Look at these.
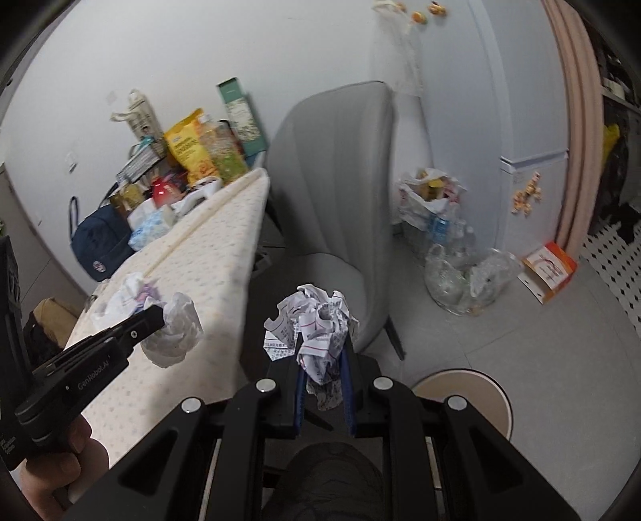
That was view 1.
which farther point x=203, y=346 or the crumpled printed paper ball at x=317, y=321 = point x=203, y=346
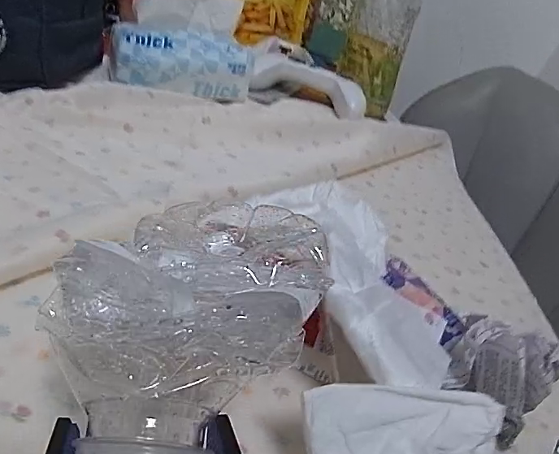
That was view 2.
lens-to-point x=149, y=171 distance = 34.4 cm
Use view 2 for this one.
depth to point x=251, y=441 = 19.0 cm
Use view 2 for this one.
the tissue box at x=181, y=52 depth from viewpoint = 46.5 cm
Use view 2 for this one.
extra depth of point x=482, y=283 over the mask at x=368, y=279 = 15.5 cm
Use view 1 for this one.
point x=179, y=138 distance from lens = 69.8 cm
